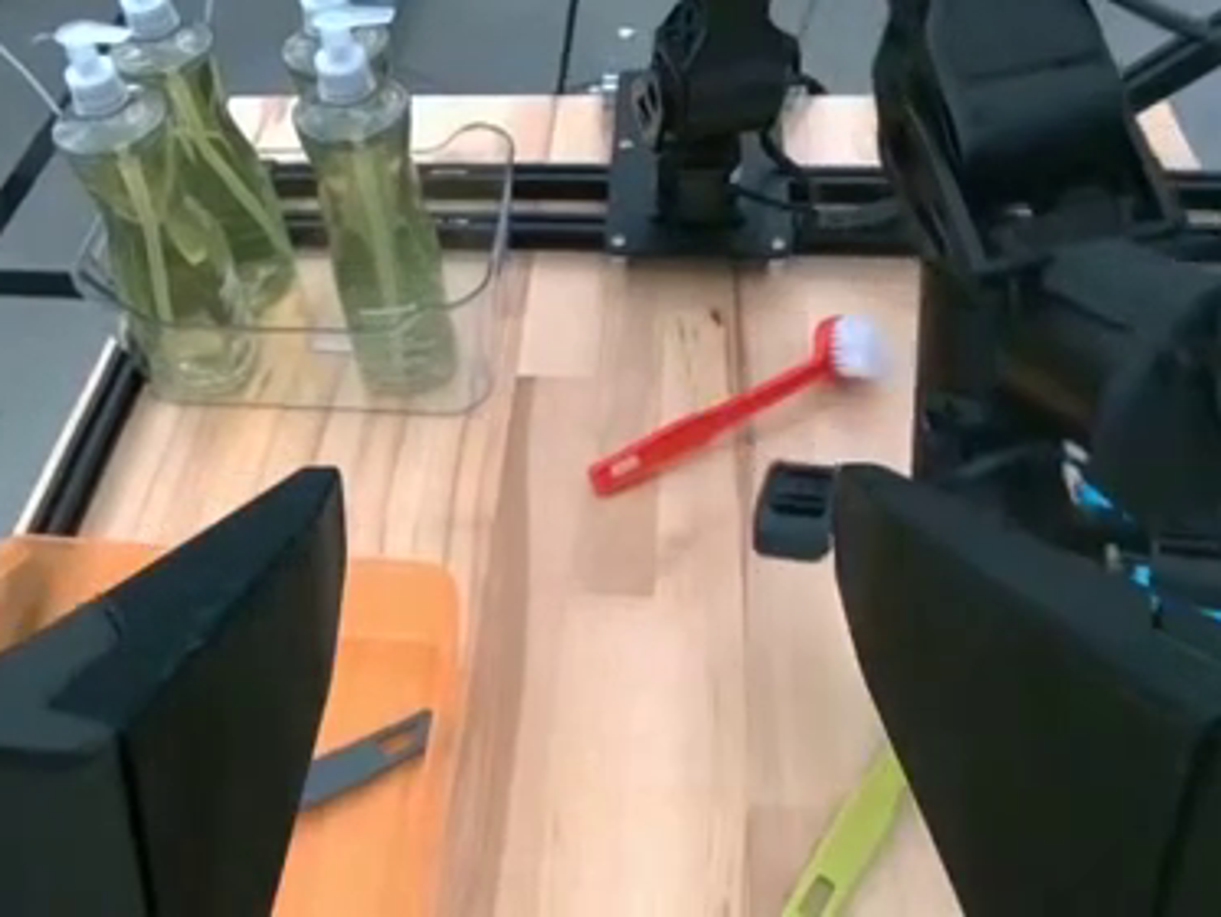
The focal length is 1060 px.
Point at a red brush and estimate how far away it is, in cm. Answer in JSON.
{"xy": [741, 407], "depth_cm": 62.7}
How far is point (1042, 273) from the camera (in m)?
0.346
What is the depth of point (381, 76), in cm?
55.8
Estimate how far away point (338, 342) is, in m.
0.713
